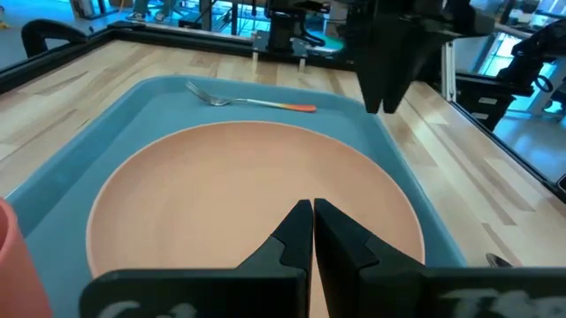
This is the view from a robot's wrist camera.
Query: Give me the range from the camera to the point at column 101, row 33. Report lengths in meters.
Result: Somewhere near 0.584 meters.
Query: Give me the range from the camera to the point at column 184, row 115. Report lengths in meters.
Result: Somewhere near 0.390 meters.
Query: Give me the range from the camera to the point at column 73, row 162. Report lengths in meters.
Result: Somewhere near 0.264 meters.
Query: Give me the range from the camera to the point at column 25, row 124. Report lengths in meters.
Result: Somewhere near 0.323 meters.
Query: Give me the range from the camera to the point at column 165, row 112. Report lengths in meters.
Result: Somewhere near 0.388 meters.
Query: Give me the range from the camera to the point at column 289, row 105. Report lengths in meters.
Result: Somewhere near 0.450 meters.
